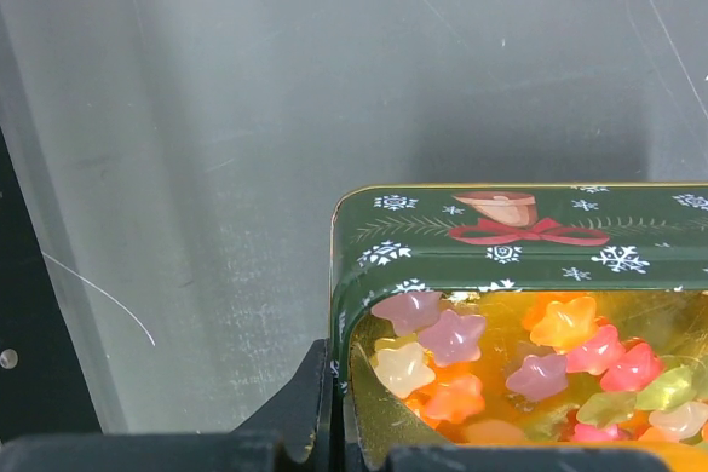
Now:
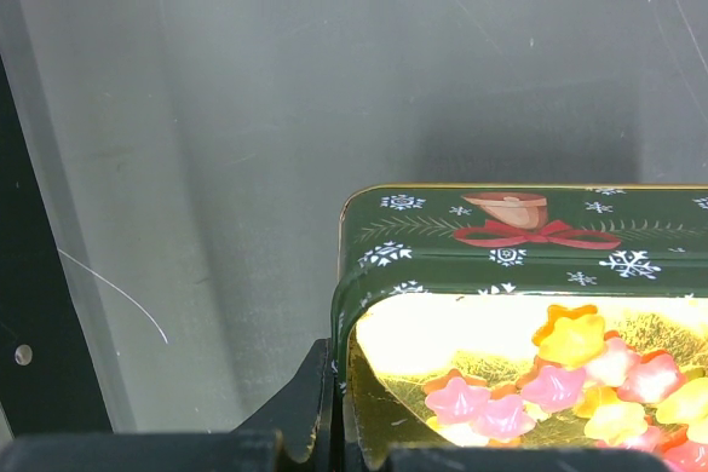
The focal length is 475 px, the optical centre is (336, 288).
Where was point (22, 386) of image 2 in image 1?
[7, 389]
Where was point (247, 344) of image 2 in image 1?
[232, 345]
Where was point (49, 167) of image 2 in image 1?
[35, 176]
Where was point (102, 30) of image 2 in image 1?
[82, 41]
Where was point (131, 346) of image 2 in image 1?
[120, 349]
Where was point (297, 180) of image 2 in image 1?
[275, 184]
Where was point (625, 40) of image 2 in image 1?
[598, 38]
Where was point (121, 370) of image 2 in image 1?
[111, 372]
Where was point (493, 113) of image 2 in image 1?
[468, 113]
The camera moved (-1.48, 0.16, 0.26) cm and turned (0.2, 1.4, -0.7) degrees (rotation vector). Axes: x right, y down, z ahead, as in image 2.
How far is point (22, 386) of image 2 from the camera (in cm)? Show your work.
Same point in image 1: (7, 389)
Lens distortion: small
With the camera's turn undone = (7, 389) rotated by (-0.2, -1.4, 0.7) degrees = (-12, 388)
Disparity in x = -12 − 22 = -34 px
Pixels from centre = -12 − 336 = -348 px
Depth = (focal length × move right − pixels from centre × move ahead) / disparity = (475 × (-1.48) − (-348) × 0.26) / (-34) = (-703 − (-90.48)) / (-34) = -612.52 / (-34) = 18.0 cm
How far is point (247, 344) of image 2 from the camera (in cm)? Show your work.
Same point in image 1: (232, 345)
Lens distortion: small
With the camera's turn undone = (232, 345) rotated by (-0.2, -1.4, 0.7) degrees = (219, 346)
Disparity in x = 219 − 247 = -28 px
Pixels from centre = 219 − 336 = -117 px
Depth = (focal length × move right − pixels from centre × move ahead) / disparity = (475 × (-1.48) − (-117) × 0.26) / (-28) = (-703 − (-30.42)) / (-28) = -672.58 / (-28) = 24.0 cm
